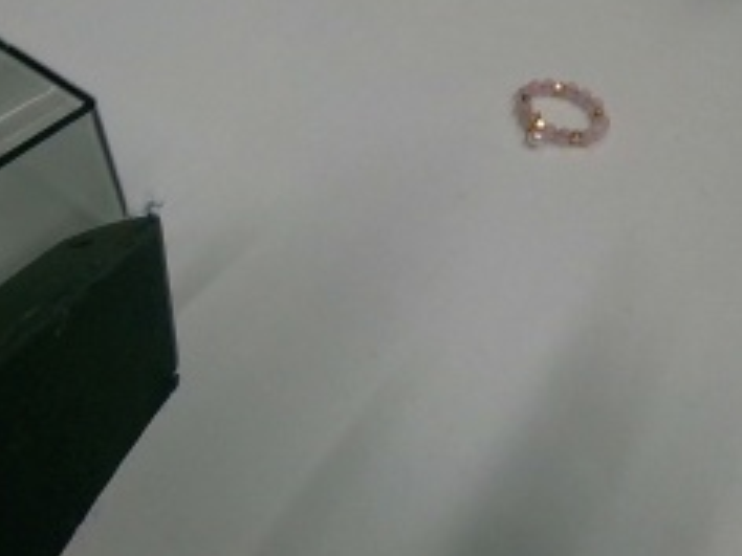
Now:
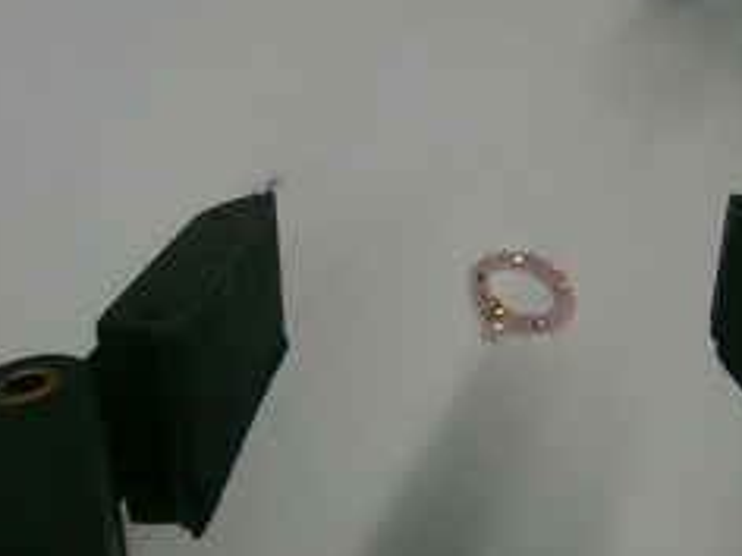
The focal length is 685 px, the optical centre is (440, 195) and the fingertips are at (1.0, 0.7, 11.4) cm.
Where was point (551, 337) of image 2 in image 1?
[586, 152]
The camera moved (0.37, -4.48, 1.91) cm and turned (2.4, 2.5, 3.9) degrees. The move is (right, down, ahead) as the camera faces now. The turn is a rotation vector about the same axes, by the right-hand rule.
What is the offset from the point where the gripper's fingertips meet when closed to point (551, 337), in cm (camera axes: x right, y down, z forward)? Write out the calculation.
In image 1: (586, 152)
Lens distortion: small
Without the rotation = (586, 152) rotated by (-2.4, -2.5, -3.9) degrees = (553, 172)
Shift in y = 172 - 337 = -165 px
Pixels from centre = 172 - 195 = -23 px
Depth = (focal length × move down - pixels from centre × move ahead) / shift = (685 × (-4.48) - (-23) × 1.91) / (-165) = (-3068.8 - (-43.93)) / (-165) = -3024.87 / (-165) = 18.3 cm
Right of the camera = (x - centre x) × depth / focal length = (551 - 440) × 18.3 / 685 = 3.0 cm
Down from the camera = (y - centre y) × depth / focal length = (337 - 195) × 18.3 / 685 = 3.8 cm
Offset = (right, down, depth) - fingertips = (3.0, 3.8, 18.3) - (1.0, 0.7, 11.4) = (2.0, 3.1, 6.9) cm
Would the fingertips close on that exact spot? no
